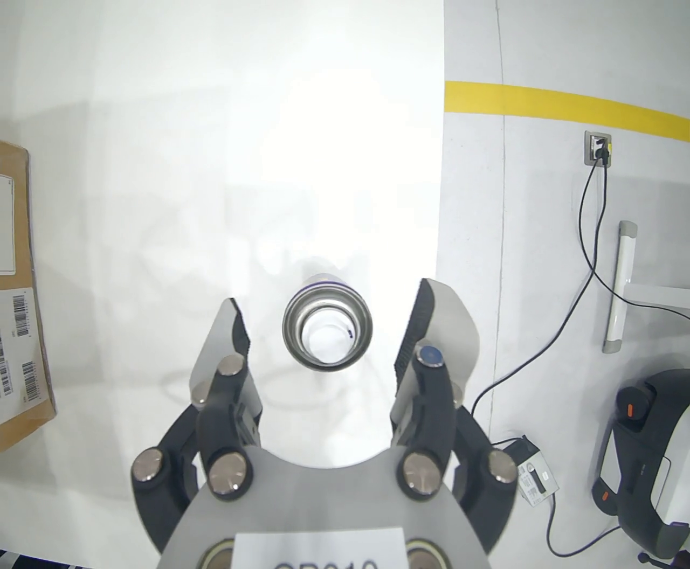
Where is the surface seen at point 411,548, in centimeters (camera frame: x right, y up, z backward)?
(1.4, -4.8, -4.7)

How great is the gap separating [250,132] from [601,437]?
1.424 meters

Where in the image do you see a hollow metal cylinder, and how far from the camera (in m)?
[326, 334], 0.107 m

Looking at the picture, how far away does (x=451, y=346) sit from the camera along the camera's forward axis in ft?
0.278

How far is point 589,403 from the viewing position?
34.13 inches

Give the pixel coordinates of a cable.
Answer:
[588, 260]

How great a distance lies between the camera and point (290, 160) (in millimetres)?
200

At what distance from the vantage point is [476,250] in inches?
31.93

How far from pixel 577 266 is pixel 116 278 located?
3.825 feet

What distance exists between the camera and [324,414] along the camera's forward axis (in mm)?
229

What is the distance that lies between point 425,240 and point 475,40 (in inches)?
40.71

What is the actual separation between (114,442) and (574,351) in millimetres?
1194

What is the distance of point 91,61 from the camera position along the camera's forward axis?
0.180m

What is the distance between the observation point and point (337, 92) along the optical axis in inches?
7.65

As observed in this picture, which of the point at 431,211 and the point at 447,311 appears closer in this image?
the point at 447,311

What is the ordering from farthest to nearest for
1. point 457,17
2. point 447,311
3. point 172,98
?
point 457,17
point 172,98
point 447,311

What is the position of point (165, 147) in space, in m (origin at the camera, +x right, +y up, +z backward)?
(-0.130, 0.106, -0.193)

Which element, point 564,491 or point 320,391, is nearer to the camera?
point 320,391

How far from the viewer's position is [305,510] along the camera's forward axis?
0.052 metres
